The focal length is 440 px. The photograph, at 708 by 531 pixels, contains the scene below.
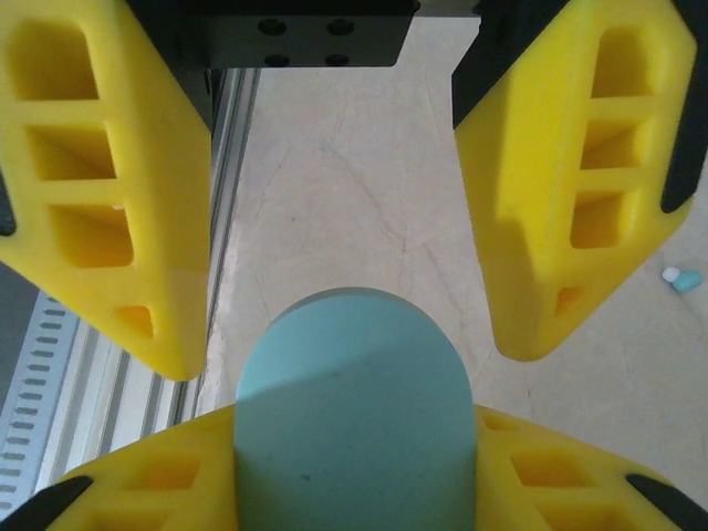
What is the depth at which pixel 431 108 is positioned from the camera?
0.405 meters

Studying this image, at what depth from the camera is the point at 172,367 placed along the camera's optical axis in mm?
75

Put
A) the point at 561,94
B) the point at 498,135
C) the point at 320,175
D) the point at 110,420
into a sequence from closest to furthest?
the point at 561,94 < the point at 498,135 < the point at 110,420 < the point at 320,175

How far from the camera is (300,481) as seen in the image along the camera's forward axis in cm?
6.2

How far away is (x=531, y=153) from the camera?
0.242 feet

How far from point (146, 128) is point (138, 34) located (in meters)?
0.013

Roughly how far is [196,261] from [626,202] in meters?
0.076

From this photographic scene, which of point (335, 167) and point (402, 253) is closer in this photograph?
point (402, 253)

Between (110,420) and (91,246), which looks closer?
(91,246)

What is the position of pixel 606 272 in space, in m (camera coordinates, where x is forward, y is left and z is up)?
(0.073, -0.044, -0.001)

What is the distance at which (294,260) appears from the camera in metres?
0.365

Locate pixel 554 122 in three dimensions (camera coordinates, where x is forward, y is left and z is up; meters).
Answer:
(0.066, -0.032, 0.022)

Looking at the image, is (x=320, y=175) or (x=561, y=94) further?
(x=320, y=175)

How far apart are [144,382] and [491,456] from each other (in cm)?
32.9

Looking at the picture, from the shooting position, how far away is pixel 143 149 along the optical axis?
0.062 m

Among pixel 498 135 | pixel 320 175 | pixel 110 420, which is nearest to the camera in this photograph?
pixel 498 135

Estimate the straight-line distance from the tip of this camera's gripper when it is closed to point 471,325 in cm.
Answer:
27.2

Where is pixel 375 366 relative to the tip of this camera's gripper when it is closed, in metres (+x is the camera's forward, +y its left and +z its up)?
(-0.024, -0.003, 0.019)

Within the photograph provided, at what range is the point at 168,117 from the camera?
72 millimetres

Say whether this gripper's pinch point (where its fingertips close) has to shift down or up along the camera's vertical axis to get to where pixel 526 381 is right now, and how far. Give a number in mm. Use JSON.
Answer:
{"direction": "down", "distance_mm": 53}

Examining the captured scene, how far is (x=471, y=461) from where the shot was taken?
0.071 m

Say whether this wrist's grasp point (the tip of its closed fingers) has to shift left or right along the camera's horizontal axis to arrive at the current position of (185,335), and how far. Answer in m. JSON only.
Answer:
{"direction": "left", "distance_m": 0.030}

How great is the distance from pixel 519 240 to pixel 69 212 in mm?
74

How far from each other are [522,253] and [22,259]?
81mm

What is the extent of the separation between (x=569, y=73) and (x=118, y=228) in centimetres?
7.6

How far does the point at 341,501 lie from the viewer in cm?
6.6

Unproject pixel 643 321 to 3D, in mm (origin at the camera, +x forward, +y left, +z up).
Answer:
(346, -237, -44)
